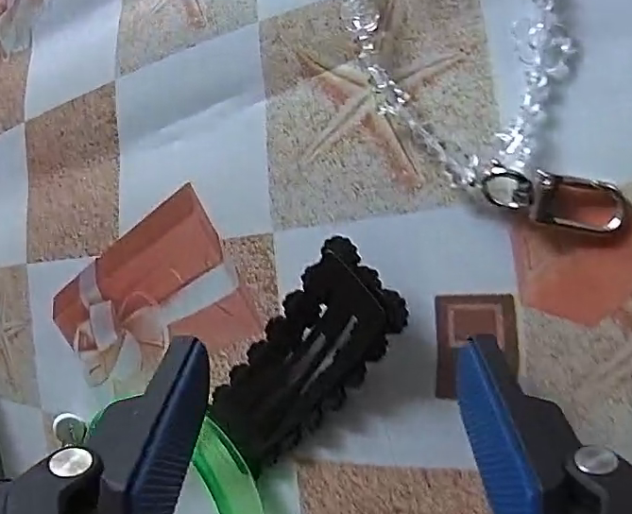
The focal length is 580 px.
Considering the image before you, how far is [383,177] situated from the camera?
0.465 ft

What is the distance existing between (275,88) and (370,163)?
38 mm

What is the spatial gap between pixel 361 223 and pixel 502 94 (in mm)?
47

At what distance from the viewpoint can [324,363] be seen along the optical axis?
0.463ft

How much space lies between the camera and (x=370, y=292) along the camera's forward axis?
0.128 m

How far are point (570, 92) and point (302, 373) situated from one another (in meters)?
0.093

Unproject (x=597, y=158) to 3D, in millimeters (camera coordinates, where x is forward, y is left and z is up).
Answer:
(114, -61, 20)

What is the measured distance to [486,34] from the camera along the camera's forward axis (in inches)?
4.97

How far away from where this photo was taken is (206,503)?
6.89 inches

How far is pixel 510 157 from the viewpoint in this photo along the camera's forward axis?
122 millimetres

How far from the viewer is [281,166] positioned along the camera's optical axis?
0.158m

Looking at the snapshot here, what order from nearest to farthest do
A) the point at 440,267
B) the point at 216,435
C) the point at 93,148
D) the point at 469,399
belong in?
1. the point at 469,399
2. the point at 440,267
3. the point at 216,435
4. the point at 93,148

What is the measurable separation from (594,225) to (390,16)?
7.3 centimetres

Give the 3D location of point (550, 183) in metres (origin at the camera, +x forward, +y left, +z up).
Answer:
(0.116, -0.050, 0.015)

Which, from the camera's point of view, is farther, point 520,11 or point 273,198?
point 273,198

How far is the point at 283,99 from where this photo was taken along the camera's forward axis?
15.8 cm

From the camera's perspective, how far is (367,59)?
13.8 cm

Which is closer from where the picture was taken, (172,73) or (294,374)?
(294,374)

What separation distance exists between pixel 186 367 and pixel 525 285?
0.244 feet

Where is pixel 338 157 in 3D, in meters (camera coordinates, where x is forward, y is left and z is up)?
(0.148, -0.006, 0.026)

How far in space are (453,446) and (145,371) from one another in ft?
0.349

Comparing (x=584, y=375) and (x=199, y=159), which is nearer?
(x=584, y=375)

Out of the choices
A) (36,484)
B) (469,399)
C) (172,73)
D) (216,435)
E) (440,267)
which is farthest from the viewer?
(172,73)
